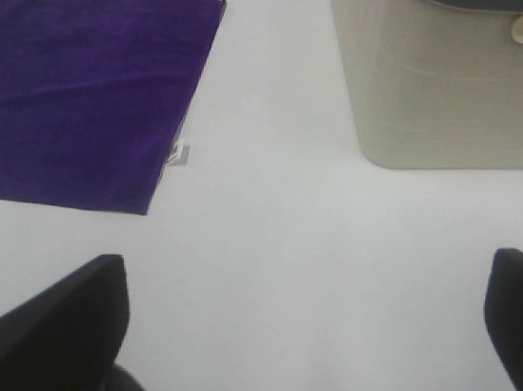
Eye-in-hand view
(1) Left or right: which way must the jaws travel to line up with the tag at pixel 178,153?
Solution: Left.
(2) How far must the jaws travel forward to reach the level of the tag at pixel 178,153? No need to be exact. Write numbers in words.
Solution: Thirty-one centimetres.
